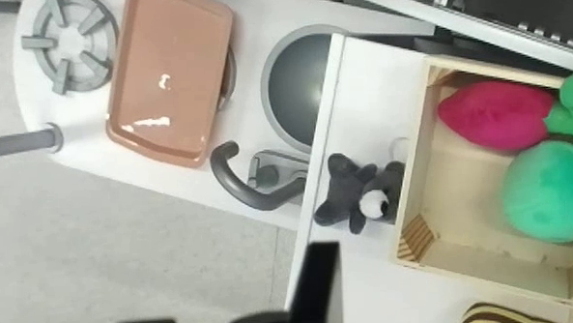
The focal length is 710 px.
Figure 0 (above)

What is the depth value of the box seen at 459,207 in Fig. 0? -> 482 mm
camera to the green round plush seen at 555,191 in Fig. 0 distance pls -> 392 mm
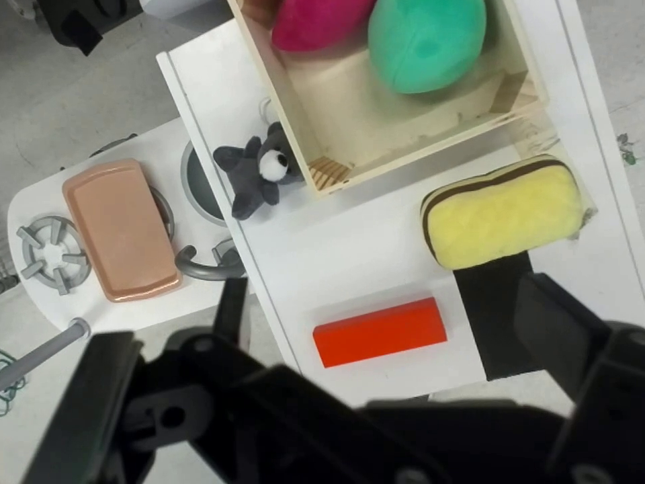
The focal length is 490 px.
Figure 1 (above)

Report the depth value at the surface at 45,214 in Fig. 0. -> 1743 mm
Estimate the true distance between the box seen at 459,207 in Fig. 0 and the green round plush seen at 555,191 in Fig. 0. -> 97 mm
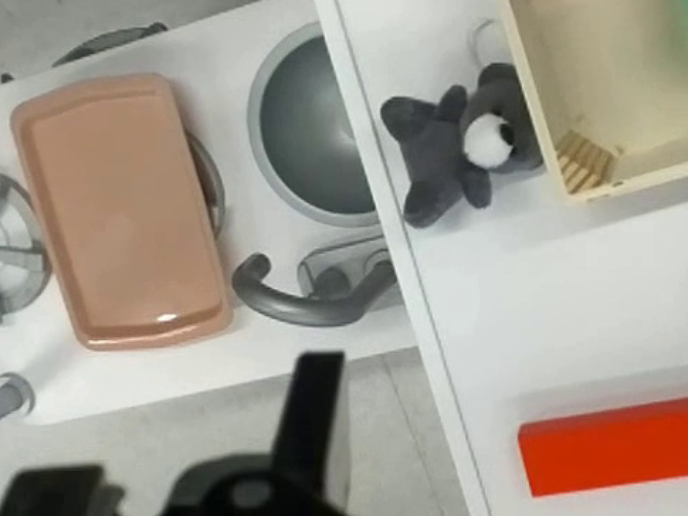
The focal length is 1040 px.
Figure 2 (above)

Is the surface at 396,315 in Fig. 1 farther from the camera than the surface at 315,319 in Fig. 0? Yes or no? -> yes
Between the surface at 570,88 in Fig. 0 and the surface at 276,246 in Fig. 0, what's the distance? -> 1144 mm
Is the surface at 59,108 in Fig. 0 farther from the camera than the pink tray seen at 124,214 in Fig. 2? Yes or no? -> yes
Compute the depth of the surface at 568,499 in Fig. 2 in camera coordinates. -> 449 mm
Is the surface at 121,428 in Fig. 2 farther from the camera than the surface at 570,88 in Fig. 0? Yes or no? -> yes
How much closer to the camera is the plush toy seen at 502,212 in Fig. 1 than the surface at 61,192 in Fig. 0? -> 1433 mm
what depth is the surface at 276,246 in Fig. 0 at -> 1481 mm
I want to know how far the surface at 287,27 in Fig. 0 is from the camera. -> 921 mm
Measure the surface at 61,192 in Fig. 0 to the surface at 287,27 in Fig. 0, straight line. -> 973 mm
